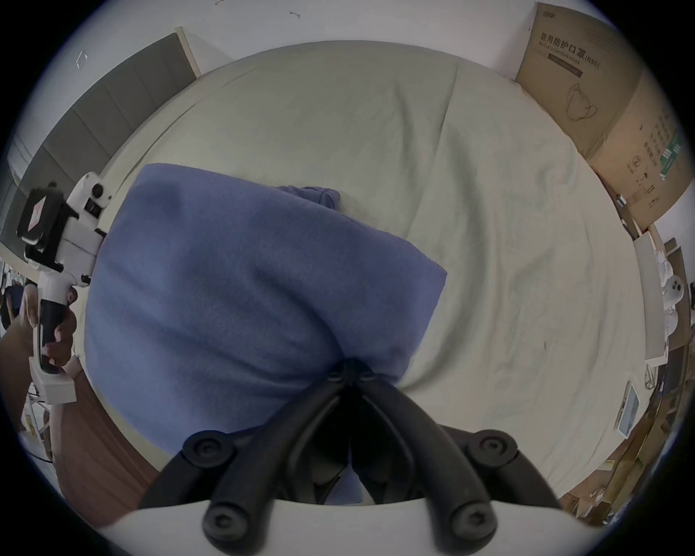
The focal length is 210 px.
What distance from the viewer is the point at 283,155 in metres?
0.15

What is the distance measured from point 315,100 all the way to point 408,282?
0.801ft

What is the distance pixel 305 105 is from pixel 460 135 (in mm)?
179

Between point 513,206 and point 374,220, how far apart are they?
0.416 feet

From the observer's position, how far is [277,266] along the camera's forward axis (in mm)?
102

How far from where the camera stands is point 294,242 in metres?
0.10

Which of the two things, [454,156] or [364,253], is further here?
[454,156]

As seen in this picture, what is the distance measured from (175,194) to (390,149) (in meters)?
0.17

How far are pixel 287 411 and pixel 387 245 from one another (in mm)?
91

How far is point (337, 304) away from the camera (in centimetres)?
10.3

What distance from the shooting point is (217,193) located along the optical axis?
0.10 metres

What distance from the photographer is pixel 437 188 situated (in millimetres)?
134

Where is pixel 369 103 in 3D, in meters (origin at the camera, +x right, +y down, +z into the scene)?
(0.025, -0.202, 0.180)

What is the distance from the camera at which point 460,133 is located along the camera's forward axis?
16.1 centimetres

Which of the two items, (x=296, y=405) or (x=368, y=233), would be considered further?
(x=368, y=233)

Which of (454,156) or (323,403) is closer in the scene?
(323,403)

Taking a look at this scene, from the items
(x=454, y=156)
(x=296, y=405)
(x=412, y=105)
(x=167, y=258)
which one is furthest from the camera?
(x=412, y=105)

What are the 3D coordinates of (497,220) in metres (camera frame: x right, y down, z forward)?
(0.115, -0.044, 0.126)

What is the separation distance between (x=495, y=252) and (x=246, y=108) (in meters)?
0.34

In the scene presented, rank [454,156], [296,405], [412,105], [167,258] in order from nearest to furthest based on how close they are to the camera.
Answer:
[296,405] → [167,258] → [454,156] → [412,105]

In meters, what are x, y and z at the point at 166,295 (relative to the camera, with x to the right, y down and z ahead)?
(-0.115, 0.011, 0.098)

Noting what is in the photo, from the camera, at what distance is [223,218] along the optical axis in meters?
0.10

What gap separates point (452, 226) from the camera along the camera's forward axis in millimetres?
124
